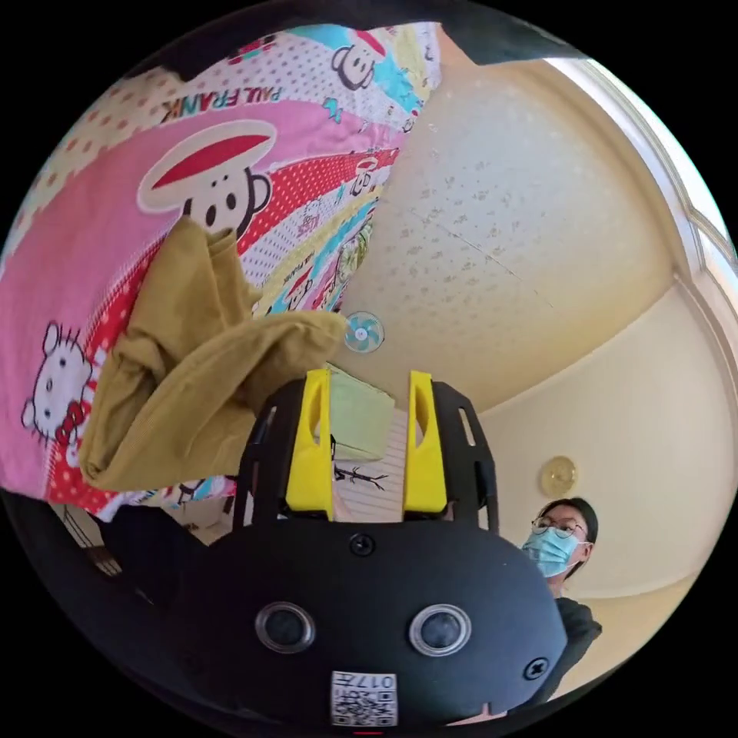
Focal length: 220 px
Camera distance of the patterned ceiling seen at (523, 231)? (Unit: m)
1.06 meters

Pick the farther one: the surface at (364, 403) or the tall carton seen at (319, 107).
No tall carton in this image

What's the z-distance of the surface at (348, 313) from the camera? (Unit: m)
2.01 meters

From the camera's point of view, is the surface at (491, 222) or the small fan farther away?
The small fan

